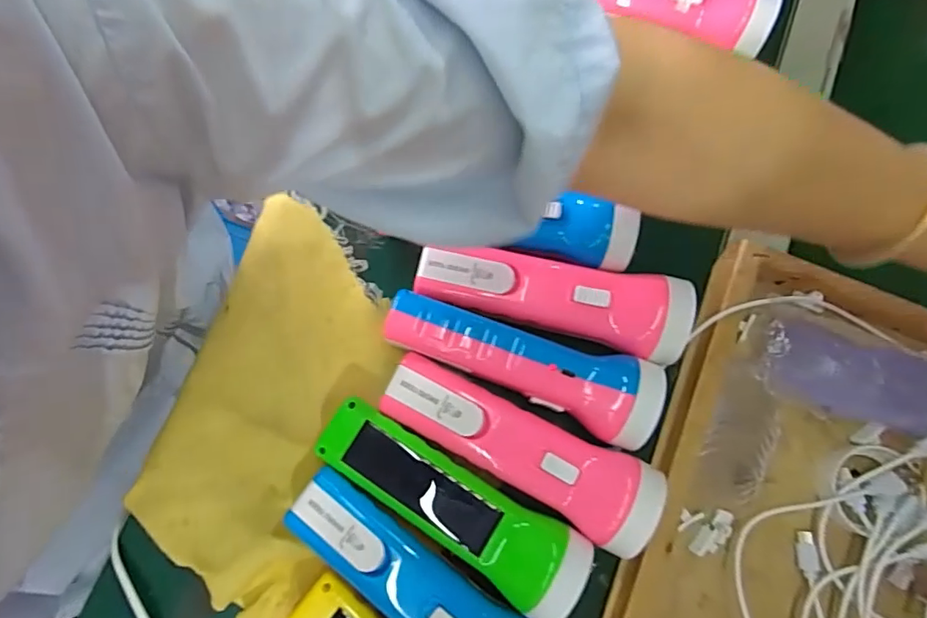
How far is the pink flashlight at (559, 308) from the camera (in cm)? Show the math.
Endpoints: (421, 251), (692, 330)
Physical size ≈ 17.7 cm
Size in the image = √((692 − 421)² + (330 − 251)²) = 282 px
Focal length ≈ 530 px
Depth = focal length × physical size / size in the image = 530 × 17.7 / 282 = 33.3 cm
